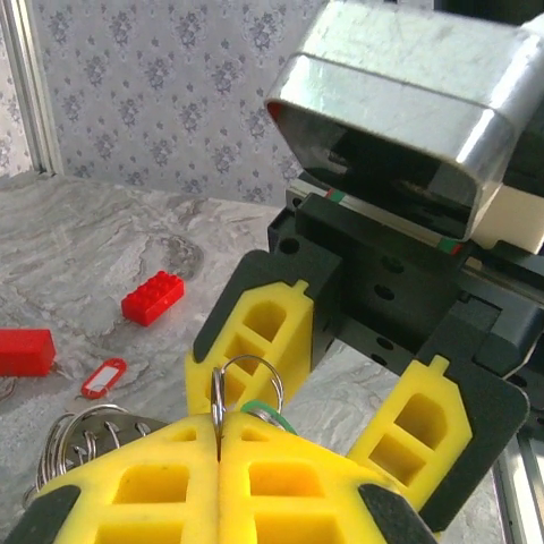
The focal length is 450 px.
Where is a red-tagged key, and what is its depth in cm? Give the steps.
Location: (102, 380)
Endpoints: (86, 396), (123, 359)
Size in pixels = sqrt((123 - 86)^2 + (396 - 359)^2) = 52 px
Physical size: about 4.6 cm
Distance = focal length * physical size / size in pixels = 450 * 4.6 / 52 = 39.8 cm
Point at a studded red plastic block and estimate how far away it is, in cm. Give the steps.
Location: (144, 305)
Endpoints: (128, 317), (178, 278)
Size in pixels = sqrt((178 - 128)^2 + (317 - 278)^2) = 63 px
Physical size: about 6.5 cm
Distance = focal length * physical size / size in pixels = 450 * 6.5 / 63 = 46.4 cm
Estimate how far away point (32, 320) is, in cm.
44.3
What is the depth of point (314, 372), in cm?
38.2
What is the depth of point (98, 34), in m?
0.710
